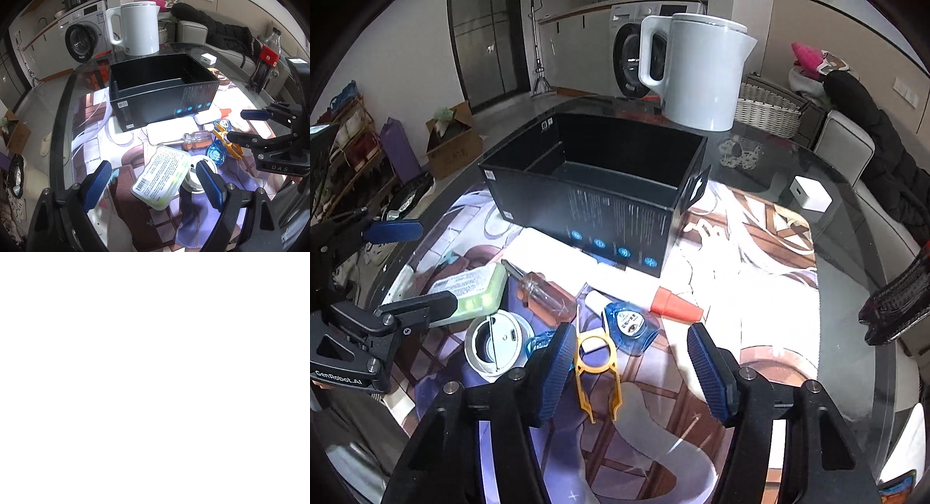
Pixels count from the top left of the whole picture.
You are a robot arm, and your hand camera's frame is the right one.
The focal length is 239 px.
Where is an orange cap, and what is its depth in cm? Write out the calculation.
Position in the image: (674, 305)
Edge pixels: (673, 320), (681, 298)
Span in the image = √((681 - 673)² + (320 - 298)²) = 23 px
Physical span ≈ 1.6 cm
Depth = focal length · physical span / span in the image = 239 · 1.6 / 23 = 16.6 cm
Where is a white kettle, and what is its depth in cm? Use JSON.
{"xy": [697, 70], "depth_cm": 27.5}
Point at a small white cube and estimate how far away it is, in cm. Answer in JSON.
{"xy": [810, 198], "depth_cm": 23.8}
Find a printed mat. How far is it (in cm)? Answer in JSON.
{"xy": [736, 295], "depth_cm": 18.1}
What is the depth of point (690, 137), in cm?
18.9
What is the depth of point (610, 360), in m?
0.14
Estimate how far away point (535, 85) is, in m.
1.69
